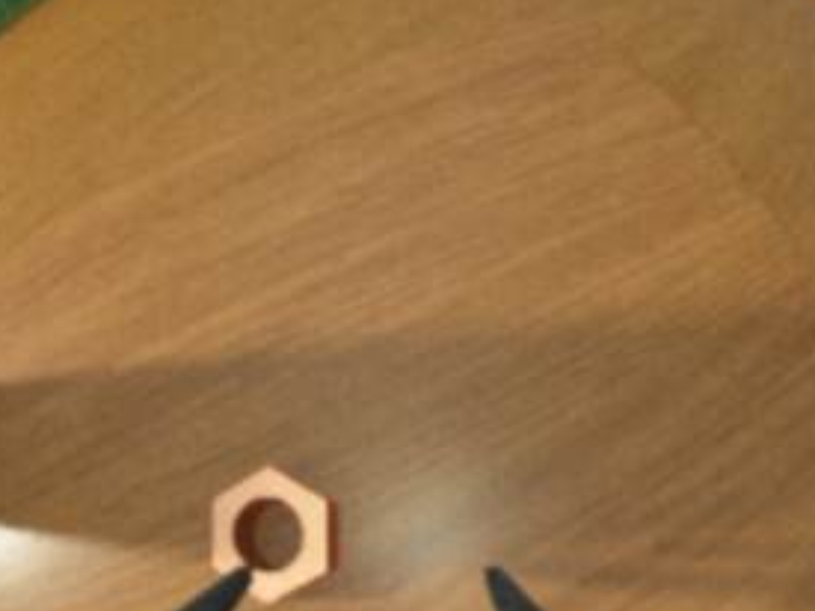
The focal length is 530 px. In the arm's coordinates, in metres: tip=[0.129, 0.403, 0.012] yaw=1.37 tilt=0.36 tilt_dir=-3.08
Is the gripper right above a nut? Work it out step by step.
Nut: pixel (244, 520)
Going straight down, the gripper lands at: (386, 570)
Error right in the picture ≈ -0.047 m
Error up in the picture ≈ 0.015 m
Picture right, in the arm's axes = (cos(yaw), sin(yaw)) = (cos(1.37), sin(1.37)) = (0.199, 0.980)
Picture up, in the arm's axes = (-sin(yaw), cos(yaw)) = (-0.980, 0.199)
Move = error right × picture right + error up × picture up = -0.047 × (0.199, 0.980) + 0.015 × (-0.980, 0.199) = (-0.024, -0.043) m
New position = tip + move = (0.129, 0.403) + (-0.024, -0.043) = (0.105, 0.360) m
Length of the move = √((-0.024)² + (-0.043)²) = 0.049 m
Lined up (within 0.02 m)? 0.049 ≥ 0.02, so no
